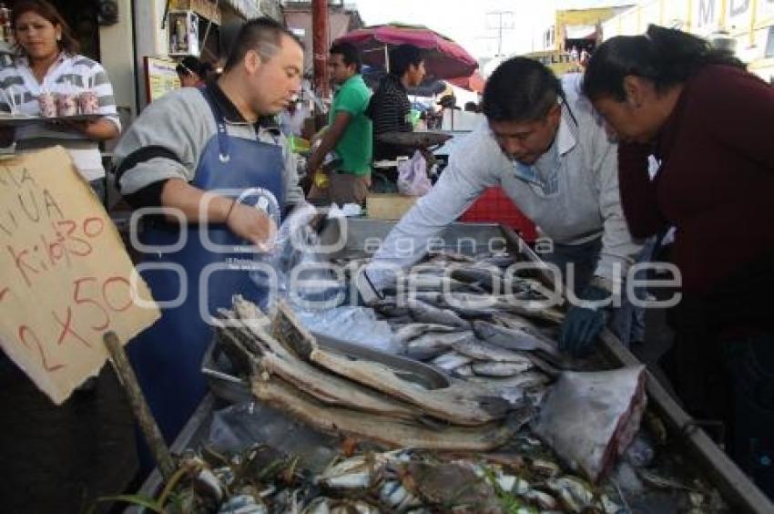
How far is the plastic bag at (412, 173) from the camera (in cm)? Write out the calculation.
Endpoints: (418, 150), (418, 197)
Real size ~ 35.9 cm
Size in the image = 197 - 150 = 47 px
Focal length ~ 690 px
Depth = focal length * real size / size in the image = 690 * 35.9 / 47 = 527.0 cm
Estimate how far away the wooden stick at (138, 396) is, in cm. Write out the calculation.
Endpoints: (106, 332), (171, 476)
Real size ~ 36.8 cm
Size in the image = sqrt((171 - 106)**2 + (476 - 332)**2) = 158 px
Depth = focal length * real size / size in the image = 690 * 36.8 / 158 = 160.7 cm
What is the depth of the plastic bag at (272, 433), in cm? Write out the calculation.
Endpoints: (209, 423), (337, 448)
Real size ~ 34.4 cm
Size in the image = sqrt((337 - 209)**2 + (448 - 423)**2) = 130 px
Depth = focal length * real size / size in the image = 690 * 34.4 / 130 = 182.6 cm
